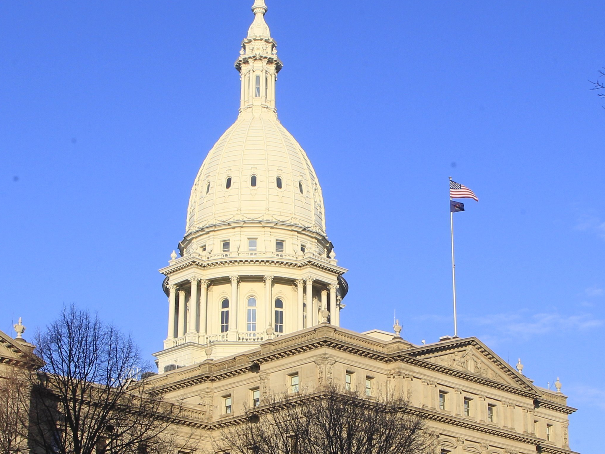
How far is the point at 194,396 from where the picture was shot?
7558 centimetres

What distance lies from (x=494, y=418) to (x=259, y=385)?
15301mm

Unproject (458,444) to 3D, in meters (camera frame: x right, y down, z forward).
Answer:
(9.30, 12.98, 70.16)

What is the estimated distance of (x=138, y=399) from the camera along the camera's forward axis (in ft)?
150

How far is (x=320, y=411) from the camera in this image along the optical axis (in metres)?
49.6

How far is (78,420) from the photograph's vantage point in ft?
138

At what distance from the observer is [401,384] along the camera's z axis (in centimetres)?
6906

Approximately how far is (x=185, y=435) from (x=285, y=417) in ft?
62.8

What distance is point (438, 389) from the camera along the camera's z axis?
71237 mm

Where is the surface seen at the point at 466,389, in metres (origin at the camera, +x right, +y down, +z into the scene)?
(10.13, 10.05, 72.75)

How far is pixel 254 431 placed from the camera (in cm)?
5094

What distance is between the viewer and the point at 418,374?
69.7 meters

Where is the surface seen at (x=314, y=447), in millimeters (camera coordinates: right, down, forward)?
(501, 8964, 47941)

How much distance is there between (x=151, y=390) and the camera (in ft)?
217
